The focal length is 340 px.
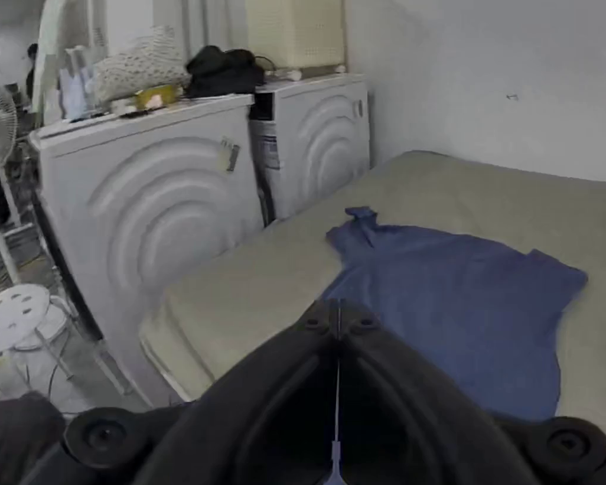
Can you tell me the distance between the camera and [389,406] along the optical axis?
74mm

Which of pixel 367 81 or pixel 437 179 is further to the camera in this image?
pixel 367 81

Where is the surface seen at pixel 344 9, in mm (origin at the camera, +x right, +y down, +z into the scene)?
(172, -1059, 1264)

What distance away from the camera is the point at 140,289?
0.767m

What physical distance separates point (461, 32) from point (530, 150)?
545 millimetres

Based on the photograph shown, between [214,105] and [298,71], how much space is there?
1.703 feet

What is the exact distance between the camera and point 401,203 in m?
0.918

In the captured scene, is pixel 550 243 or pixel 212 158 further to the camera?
pixel 212 158

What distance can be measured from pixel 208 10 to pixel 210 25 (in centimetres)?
8.5

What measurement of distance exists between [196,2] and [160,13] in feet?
0.743

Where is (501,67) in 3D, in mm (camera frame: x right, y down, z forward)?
(739, -626, 972)

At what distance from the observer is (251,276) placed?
0.713 m

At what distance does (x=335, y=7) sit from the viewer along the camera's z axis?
1.195 meters

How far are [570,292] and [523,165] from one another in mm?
821

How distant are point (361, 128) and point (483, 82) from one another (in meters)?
0.539

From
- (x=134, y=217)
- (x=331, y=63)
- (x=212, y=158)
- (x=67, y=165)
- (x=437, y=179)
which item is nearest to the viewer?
(x=67, y=165)

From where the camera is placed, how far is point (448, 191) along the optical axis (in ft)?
3.120

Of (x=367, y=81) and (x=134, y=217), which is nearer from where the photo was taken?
(x=134, y=217)

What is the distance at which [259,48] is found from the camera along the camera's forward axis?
46.62 inches

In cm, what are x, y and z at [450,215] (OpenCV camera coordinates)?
(38.3, -6.0, 81.4)

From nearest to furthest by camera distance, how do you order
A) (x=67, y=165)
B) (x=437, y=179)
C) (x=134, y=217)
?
(x=67, y=165) → (x=134, y=217) → (x=437, y=179)

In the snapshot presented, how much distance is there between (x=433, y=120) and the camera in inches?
49.82

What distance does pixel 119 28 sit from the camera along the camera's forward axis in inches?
62.12
